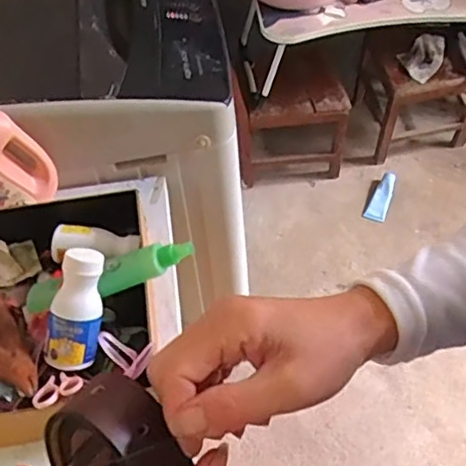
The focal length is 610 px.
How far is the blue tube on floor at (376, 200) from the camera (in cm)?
180.6
